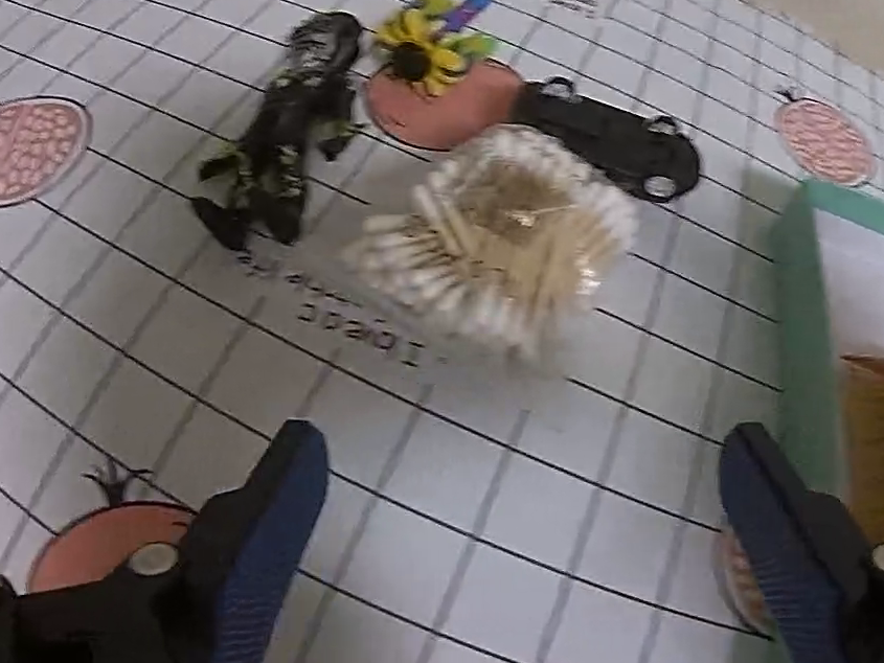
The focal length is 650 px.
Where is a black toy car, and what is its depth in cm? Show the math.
Pixel: (640, 156)
Edges: (534, 83), (695, 184)
Apparent size = √((695 - 534)² + (184 - 83)²) = 190 px
Actual size ≈ 7.0 cm
Depth = focal length · actual size / apparent size = 650 · 7.0 / 190 = 23.9 cm
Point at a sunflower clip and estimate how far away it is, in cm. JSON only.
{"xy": [426, 43], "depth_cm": 22.7}
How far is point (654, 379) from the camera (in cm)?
20.5
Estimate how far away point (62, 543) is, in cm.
13.0
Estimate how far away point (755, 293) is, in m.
0.236
